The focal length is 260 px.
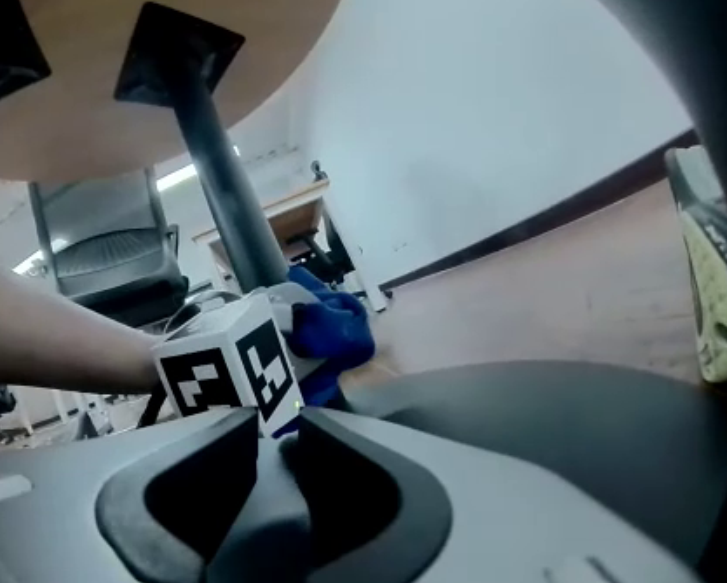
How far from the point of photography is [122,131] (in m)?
0.381

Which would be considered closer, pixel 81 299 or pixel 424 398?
pixel 424 398

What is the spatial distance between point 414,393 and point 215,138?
0.458 metres

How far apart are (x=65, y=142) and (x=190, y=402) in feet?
2.256

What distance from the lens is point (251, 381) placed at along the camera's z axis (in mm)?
121

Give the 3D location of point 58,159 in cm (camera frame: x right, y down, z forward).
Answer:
(-67.9, -31.7, 30.7)

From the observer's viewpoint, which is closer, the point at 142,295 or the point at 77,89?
the point at 77,89

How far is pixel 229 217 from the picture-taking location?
1.049 feet

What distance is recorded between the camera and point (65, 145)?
29.6cm

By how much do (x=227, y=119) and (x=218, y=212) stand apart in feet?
1.393

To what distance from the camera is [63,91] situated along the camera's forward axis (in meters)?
0.204

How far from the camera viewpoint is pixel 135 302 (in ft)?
2.038

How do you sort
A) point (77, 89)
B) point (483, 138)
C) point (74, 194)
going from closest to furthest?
point (77, 89), point (74, 194), point (483, 138)

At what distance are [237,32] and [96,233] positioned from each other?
0.754 meters

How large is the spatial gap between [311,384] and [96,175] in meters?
0.768

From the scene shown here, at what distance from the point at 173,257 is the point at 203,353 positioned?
83.7 cm

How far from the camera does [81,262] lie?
0.533 m

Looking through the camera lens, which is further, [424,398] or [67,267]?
[67,267]

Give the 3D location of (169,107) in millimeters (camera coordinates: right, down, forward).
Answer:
(-400, -420, 407)

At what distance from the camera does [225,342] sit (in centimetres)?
11.2

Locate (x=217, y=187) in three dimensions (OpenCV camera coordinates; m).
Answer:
(-0.200, -0.150, 0.320)

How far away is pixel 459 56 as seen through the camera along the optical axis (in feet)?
3.345

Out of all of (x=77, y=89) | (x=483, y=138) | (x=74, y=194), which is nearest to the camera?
(x=77, y=89)
